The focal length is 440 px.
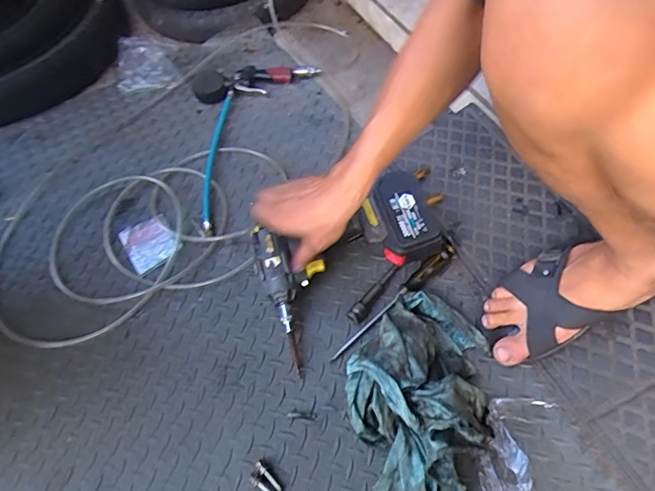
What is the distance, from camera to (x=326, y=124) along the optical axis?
87.6 centimetres

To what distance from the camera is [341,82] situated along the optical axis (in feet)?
3.048

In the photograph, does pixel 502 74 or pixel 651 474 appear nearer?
pixel 502 74

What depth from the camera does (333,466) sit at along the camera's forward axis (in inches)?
21.13

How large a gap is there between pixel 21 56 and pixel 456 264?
0.975 m

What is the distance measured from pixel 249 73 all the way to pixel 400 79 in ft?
1.882

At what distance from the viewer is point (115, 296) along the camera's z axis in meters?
0.687

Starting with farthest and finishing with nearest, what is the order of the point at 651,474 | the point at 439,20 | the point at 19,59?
the point at 19,59, the point at 651,474, the point at 439,20

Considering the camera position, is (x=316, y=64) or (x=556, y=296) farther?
(x=316, y=64)

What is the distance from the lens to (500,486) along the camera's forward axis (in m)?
0.502

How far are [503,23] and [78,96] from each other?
1053 mm

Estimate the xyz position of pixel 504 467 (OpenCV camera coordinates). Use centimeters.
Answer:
(20.6, 25.7, 51.1)

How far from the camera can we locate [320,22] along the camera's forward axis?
1064 mm

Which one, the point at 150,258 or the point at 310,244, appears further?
the point at 150,258

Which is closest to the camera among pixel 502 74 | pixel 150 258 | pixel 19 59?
pixel 502 74

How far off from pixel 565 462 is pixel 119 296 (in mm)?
648

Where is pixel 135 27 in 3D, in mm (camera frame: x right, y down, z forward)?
(-497, -565, 1143)

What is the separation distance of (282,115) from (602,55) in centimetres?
77.6

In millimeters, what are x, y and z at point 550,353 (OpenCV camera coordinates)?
(287, 139, 567)

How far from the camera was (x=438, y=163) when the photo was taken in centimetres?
74.9

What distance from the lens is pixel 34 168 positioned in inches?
34.97

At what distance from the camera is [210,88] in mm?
914

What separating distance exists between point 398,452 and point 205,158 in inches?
24.70
